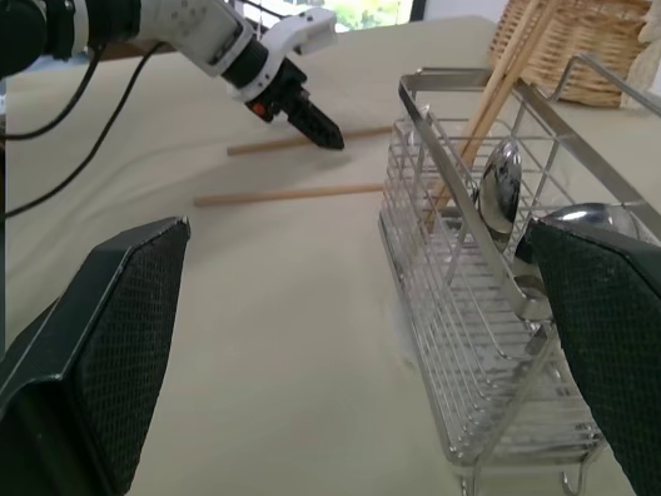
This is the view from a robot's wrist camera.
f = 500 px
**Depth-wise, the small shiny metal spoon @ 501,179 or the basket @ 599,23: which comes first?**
The small shiny metal spoon.

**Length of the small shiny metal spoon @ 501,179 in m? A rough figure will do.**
0.04 m.

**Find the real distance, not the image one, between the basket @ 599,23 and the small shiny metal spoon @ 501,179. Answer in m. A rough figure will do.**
0.49 m.

